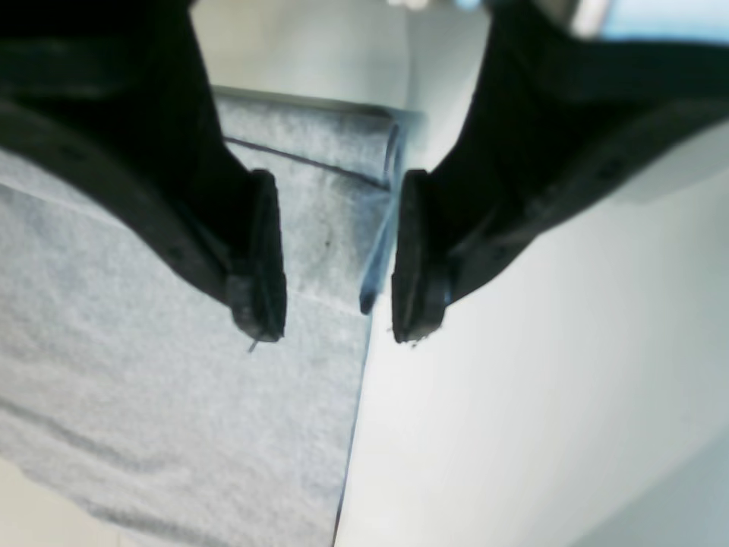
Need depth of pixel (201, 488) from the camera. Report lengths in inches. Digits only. 11.2
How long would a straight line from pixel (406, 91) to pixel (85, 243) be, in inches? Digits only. 8.9
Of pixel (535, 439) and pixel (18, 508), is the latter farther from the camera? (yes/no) Yes
